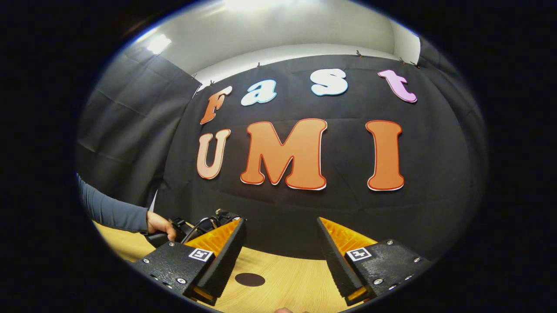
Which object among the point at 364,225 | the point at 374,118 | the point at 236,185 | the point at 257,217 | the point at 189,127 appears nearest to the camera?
the point at 364,225

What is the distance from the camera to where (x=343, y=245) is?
0.276 ft

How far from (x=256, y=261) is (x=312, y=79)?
3.234ft

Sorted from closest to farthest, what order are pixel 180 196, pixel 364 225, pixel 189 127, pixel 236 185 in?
pixel 364 225 < pixel 236 185 < pixel 180 196 < pixel 189 127

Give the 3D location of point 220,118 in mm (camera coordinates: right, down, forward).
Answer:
(-371, -295, 767)

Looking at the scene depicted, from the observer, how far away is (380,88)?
42.2 cm

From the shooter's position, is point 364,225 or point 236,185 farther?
point 236,185

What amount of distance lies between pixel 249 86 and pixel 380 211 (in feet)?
3.279

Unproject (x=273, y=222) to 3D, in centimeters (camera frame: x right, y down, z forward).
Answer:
(-2.8, 27.6, 49.9)

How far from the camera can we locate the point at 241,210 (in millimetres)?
565

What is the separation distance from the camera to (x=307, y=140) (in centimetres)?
50.9

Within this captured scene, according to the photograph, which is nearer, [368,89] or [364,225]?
[364,225]

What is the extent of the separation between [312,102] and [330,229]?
0.572 m

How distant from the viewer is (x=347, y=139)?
17.78 inches

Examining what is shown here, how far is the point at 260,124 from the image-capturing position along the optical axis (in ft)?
2.023

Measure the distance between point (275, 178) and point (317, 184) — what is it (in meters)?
0.162

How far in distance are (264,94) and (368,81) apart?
0.552 meters

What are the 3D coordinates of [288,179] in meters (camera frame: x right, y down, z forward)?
(0.030, 0.080, 0.508)

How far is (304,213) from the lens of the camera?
462mm

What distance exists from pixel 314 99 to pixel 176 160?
0.988 m

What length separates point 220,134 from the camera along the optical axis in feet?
2.348

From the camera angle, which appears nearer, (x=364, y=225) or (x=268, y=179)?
(x=364, y=225)

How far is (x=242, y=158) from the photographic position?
616mm
